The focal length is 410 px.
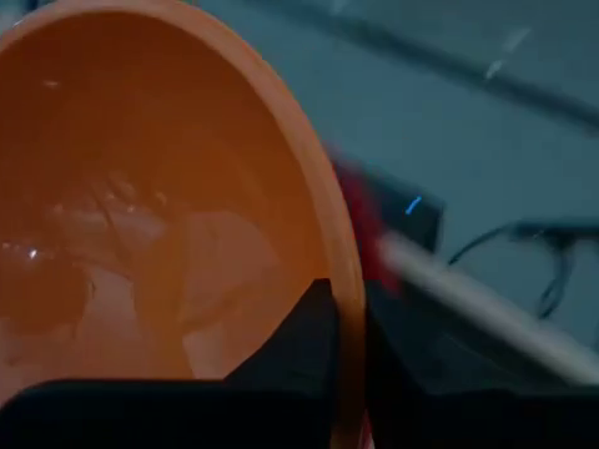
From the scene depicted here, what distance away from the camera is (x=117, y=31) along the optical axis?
130mm

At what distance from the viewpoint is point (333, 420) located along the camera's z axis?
8.3cm

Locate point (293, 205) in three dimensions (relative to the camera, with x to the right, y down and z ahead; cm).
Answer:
(-0.2, -0.6, 12.9)

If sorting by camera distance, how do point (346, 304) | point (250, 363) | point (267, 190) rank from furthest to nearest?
point (267, 190) → point (346, 304) → point (250, 363)

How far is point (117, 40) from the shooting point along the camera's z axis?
0.133 m

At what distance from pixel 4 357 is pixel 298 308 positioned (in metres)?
0.159

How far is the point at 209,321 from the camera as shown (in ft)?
0.500

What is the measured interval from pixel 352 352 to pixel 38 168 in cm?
15.6

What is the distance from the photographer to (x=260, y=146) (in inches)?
5.22

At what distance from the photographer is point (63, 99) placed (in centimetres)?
15.6

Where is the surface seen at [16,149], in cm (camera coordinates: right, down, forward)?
(-11.7, -3.1, 16.7)

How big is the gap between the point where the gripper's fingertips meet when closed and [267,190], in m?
0.048

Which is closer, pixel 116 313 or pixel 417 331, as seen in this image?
pixel 417 331

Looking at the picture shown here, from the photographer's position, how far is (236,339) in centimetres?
14.7

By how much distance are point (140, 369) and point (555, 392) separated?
0.527ft

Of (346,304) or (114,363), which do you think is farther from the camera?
(114,363)

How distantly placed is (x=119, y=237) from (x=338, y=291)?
0.115 m

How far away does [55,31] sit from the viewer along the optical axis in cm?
13.6

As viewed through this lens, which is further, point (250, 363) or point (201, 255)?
point (201, 255)

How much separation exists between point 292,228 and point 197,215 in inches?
1.76

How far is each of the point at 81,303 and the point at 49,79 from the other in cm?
9.0

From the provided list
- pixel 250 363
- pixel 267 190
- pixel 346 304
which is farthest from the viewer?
pixel 267 190

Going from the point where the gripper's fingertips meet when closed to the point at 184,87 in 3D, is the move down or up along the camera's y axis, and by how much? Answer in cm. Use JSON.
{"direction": "up", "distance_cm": 6.6}

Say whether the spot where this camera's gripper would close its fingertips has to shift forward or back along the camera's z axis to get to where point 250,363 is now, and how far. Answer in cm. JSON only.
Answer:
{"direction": "back", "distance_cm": 4.7}

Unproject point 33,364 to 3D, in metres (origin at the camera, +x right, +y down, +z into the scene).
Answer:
(-0.113, 0.059, 0.170)

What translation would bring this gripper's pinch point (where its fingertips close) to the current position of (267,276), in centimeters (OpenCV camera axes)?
(-2.3, -0.1, 3.4)

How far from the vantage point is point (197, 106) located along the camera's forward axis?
14.1 cm
